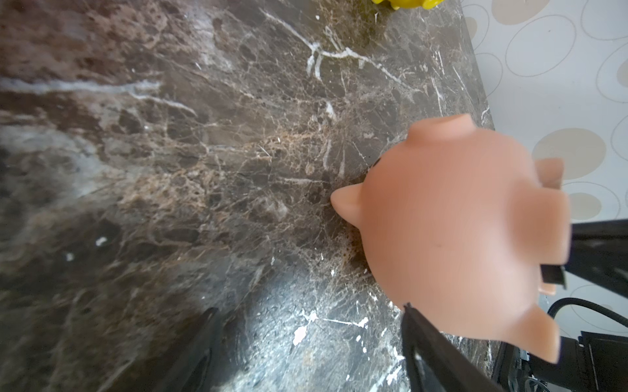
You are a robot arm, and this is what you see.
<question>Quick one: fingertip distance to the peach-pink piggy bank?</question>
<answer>8.0 centimetres</answer>
